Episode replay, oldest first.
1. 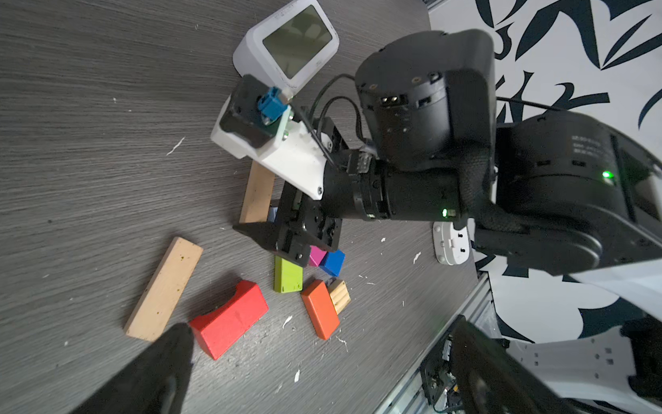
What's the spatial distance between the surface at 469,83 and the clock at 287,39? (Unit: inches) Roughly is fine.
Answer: 9 inches
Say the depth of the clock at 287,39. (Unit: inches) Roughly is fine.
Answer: 11 inches
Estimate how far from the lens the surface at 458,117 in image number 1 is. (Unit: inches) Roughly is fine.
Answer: 5 inches
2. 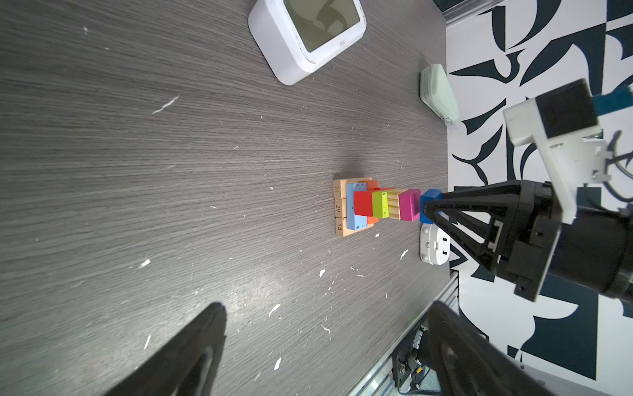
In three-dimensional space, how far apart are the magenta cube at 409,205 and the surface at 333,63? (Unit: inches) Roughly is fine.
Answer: 8 inches
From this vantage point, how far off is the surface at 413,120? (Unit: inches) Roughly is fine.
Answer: 19 inches
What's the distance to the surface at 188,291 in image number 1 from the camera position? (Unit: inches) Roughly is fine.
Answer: 10 inches
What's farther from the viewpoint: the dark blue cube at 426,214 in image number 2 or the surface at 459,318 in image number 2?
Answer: The dark blue cube at 426,214 in image number 2
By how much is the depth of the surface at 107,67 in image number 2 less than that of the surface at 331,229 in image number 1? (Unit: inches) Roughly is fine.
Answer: 4 inches
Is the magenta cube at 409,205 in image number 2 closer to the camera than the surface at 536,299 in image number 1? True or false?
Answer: True
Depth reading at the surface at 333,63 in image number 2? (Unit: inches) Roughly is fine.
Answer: 12 inches
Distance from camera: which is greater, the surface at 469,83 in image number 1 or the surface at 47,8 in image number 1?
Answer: The surface at 47,8 in image number 1
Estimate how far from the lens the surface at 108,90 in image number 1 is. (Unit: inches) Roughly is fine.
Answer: 8 inches
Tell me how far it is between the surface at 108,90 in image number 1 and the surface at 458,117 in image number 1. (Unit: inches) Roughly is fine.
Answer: 10 inches
